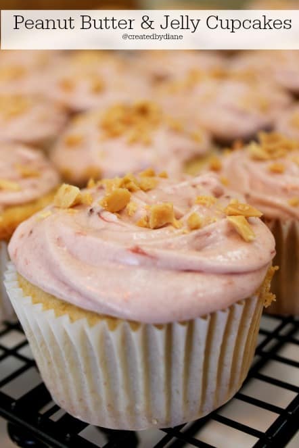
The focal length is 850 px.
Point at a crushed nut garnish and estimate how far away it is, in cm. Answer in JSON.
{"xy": [241, 210], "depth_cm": 22.6}
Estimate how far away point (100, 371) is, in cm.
22.2
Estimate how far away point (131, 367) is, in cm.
22.1
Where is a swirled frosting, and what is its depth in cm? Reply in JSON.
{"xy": [145, 250], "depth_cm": 21.0}
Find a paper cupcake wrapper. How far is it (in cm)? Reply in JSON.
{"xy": [139, 363], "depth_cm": 21.9}
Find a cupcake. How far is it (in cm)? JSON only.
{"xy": [141, 297], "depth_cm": 20.4}
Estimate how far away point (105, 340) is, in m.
0.22
